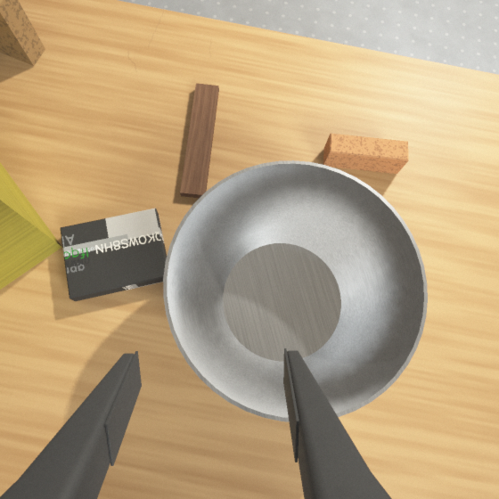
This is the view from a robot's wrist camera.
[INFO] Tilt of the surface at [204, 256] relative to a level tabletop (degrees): 59°
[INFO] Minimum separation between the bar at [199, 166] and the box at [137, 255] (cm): 2 cm
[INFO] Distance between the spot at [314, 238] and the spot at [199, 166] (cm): 9 cm
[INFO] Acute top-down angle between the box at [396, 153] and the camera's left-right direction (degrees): 5°
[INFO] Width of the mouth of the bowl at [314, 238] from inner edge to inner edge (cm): 13 cm
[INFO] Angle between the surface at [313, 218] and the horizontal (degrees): 56°
